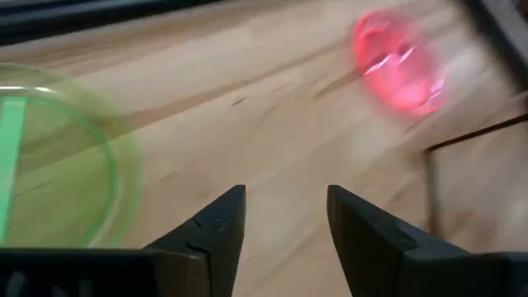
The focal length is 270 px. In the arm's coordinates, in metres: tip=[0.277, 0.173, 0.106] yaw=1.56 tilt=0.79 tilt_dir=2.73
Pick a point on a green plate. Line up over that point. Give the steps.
Green plate: pixel (49, 157)
Spot straight below the gripper: (222, 225)
Error right in the picture ~ -0.128 m
Error up in the picture ~ 0.043 m
Picture right, in the arm's axes = (cos(yaw), sin(yaw)) = (cos(1.56), sin(1.56)) = (0.011, 1.000)
Picture up, in the arm's axes = (-sin(yaw), cos(yaw)) = (-1.000, 0.011)
Move = error right * picture right + error up * picture up = -0.128 * (0.011, 1.000) + 0.043 * (-1.000, 0.011) = (-0.044, -0.128) m
Goal = tip + move = (0.277, 0.173) + (-0.044, -0.128) = (0.233, 0.045) m
Distance to move = sqrt((-0.044)**2 + (-0.128)**2) = 0.135 m
Lined up before moving (within 0.02 m)? 0.135 >= 0.02, so no
